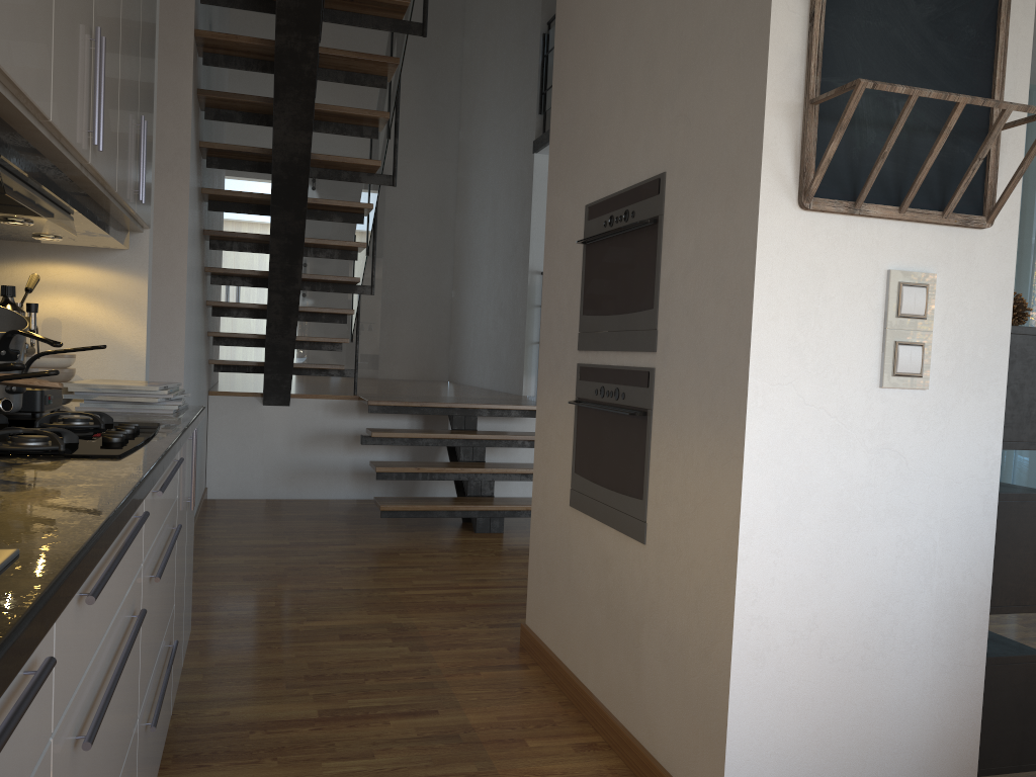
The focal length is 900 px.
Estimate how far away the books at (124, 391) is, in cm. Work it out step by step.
Endpoints: (67, 392), (179, 390)
Physical size ≈ 32.6 cm
Size in pixels = √((179 − 67)² + (392 − 390)²) = 112 px
Distance from the camera = focal length × physical size ÷ size in pixels = 900 × 32.6 ÷ 112 = 262.0 cm
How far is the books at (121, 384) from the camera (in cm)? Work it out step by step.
Endpoints: (63, 384), (181, 387)
Physical size ≈ 34.2 cm
Size in pixels = √((181 − 63)² + (387 − 384)²) = 118 px
Distance from the camera = focal length × physical size ÷ size in pixels = 900 × 34.2 ÷ 118 = 260.8 cm
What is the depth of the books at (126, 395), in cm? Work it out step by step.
Endpoints: (72, 396), (184, 395)
Physical size ≈ 32.7 cm
Size in pixels = √((184 − 72)² + (396 − 395)²) = 112 px
Distance from the camera = focal length × physical size ÷ size in pixels = 900 × 32.7 ÷ 112 = 262.8 cm
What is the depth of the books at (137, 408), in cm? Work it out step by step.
Endpoints: (77, 406), (181, 410)
Physical size ≈ 30.4 cm
Size in pixels = √((181 − 77)² + (410 − 406)²) = 104 px
Distance from the camera = focal length × physical size ÷ size in pixels = 900 × 30.4 ÷ 104 = 263.1 cm
